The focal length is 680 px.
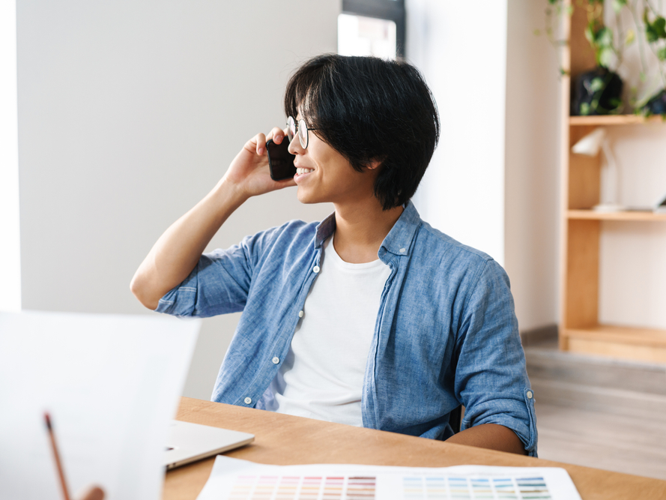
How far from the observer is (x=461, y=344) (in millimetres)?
1123

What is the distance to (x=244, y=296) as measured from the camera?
1.41m

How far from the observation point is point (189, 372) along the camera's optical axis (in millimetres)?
2366

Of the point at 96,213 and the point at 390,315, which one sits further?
the point at 96,213

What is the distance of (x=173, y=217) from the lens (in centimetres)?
228

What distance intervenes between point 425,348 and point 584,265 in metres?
2.73

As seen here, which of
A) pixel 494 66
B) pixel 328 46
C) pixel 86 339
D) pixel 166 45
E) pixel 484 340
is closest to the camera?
pixel 86 339

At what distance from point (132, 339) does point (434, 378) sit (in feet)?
2.50

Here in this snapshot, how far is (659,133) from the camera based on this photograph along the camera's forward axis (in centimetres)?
347

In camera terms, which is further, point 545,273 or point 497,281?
point 545,273

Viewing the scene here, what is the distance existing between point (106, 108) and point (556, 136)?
8.55 feet

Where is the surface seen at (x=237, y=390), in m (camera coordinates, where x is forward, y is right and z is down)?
(1.24, -0.18, 0.26)

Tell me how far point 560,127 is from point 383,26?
1.17 m

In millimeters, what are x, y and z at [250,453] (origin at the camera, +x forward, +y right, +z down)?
(770, -94, 232)

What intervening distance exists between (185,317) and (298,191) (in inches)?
14.7

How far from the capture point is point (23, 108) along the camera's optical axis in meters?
1.83

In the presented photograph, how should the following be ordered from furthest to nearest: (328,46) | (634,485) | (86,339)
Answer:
1. (328,46)
2. (634,485)
3. (86,339)

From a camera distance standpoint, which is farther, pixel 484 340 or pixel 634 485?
pixel 484 340

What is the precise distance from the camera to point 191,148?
7.63 ft

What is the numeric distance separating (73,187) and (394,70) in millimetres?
1148

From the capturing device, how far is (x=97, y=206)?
6.73 feet

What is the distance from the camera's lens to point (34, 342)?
482 millimetres

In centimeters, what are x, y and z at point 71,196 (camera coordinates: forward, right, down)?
(197, -77, -16)
